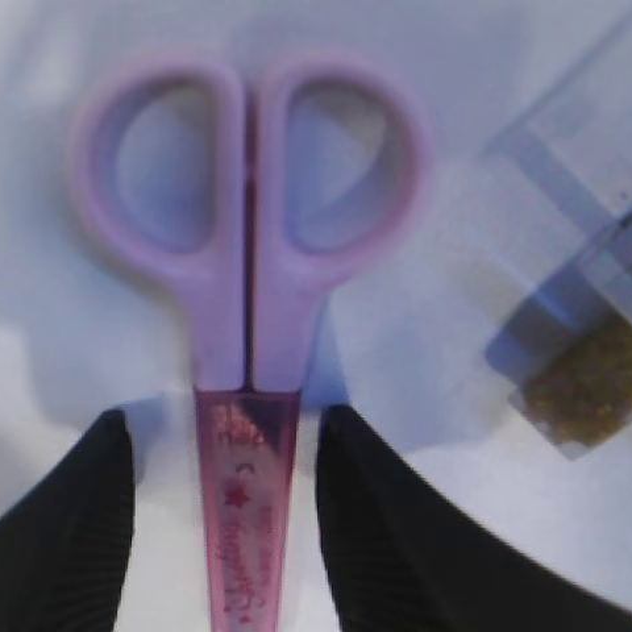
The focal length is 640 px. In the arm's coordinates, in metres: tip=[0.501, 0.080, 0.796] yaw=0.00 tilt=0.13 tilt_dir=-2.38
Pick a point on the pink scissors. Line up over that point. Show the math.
Pink scissors: at (248, 277)
Where the gripper would land: (221, 426)
Offset right in the image ≈ 0.004 m
Offset up in the image ≈ 0.033 m
Image right, in the arm's axes = (cos(yaw), sin(yaw)) = (cos(0.00), sin(0.00)) = (1.000, 0.000)
Image up, in the arm's axes = (-sin(yaw), cos(yaw)) = (0.000, 1.000)
Move = offset right * image right + offset up * image up = 0.004 * (1.000, 0.000) + 0.033 * (0.000, 1.000) = (0.004, 0.033) m
Target = tip + move = (0.501, 0.080) + (0.004, 0.033) = (0.505, 0.113) m
Distance to move = sqrt(0.004^2 + 0.033^2) = 0.033 m
Already lined up (within 0.02 m)? 0.033 >= 0.02, so no
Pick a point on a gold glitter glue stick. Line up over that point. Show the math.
Gold glitter glue stick: at (574, 387)
Where the gripper would land: (221, 426)
Offset right in the image ≈ 0.056 m
Offset up in the image ≈ 0.018 m
Image right, in the arm's axes = (cos(yaw), sin(yaw)) = (cos(0.00), sin(0.00)) = (1.000, 0.000)
Image up, in the arm's axes = (-sin(yaw), cos(yaw)) = (0.000, 1.000)
Move = offset right * image right + offset up * image up = 0.056 * (1.000, 0.000) + 0.018 * (0.000, 1.000) = (0.056, 0.018) m
Target = tip + move = (0.501, 0.080) + (0.056, 0.018) = (0.557, 0.098) m
Distance to move = sqrt(0.056^2 + 0.018^2) = 0.059 m
Already lined up (within 0.02 m)? 0.059 >= 0.02, so no
